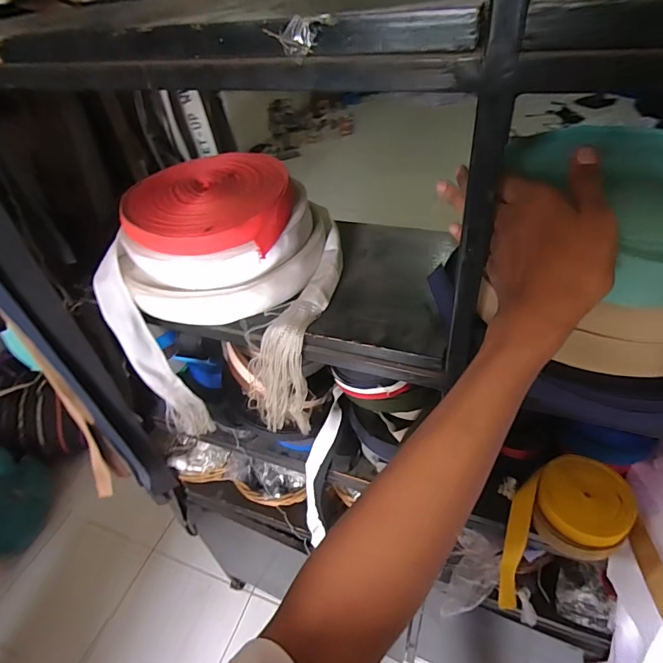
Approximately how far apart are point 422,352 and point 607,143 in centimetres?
24.0

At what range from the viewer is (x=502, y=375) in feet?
0.82

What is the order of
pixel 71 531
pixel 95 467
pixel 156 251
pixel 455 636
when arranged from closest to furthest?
pixel 156 251 < pixel 95 467 < pixel 455 636 < pixel 71 531

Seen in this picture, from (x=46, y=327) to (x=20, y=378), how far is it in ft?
4.60

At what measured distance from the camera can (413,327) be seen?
1.470 feet

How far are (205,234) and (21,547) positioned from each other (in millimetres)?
1784

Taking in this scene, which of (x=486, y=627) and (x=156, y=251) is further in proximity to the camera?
(x=486, y=627)

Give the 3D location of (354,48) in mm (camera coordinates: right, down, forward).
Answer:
(14, -171, 260)

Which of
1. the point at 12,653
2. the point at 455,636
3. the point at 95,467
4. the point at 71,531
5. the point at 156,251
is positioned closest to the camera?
the point at 156,251

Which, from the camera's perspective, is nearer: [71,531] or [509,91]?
[509,91]

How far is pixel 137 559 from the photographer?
4.836 feet

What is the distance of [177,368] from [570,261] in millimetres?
642

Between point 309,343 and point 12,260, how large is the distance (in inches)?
14.39

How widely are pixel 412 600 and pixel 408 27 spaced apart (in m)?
0.32

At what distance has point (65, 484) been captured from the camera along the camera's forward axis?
1665 millimetres

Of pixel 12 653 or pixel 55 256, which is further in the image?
pixel 12 653

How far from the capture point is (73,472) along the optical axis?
167.2 centimetres

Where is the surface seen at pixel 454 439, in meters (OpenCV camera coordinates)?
(0.072, 0.063, 0.254)

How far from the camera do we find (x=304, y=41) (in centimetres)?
26.1

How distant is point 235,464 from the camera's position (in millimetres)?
833

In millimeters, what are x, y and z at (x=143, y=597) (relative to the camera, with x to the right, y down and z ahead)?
(-588, 831, 1354)

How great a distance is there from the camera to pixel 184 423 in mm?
655

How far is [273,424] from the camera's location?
534mm
